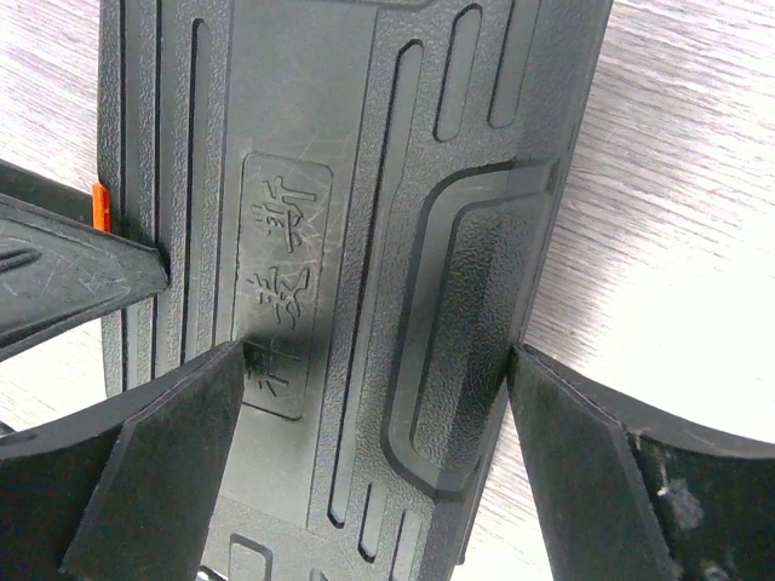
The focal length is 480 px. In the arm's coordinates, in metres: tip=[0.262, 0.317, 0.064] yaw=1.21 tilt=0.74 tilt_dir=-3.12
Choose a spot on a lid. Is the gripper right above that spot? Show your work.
Lid: at (327, 242)
Going straight down, the gripper lands at: (374, 352)
Offset right in the image ~ -0.006 m
Offset up in the image ~ 0.036 m
Image right, in the arm's axes = (cos(yaw), sin(yaw)) = (cos(1.21), sin(1.21)) = (0.353, 0.936)
Image up, in the arm's axes = (-sin(yaw), cos(yaw)) = (-0.936, 0.353)
Move = offset right * image right + offset up * image up = -0.006 * (0.353, 0.936) + 0.036 * (-0.936, 0.353) = (-0.036, 0.007) m
Target = tip + move = (0.262, 0.317) + (-0.036, 0.007) = (0.226, 0.324) m
Length of the move = sqrt((-0.036)**2 + 0.007**2) = 0.037 m
Lined up (within 0.02 m)? 0.037 >= 0.02, so no
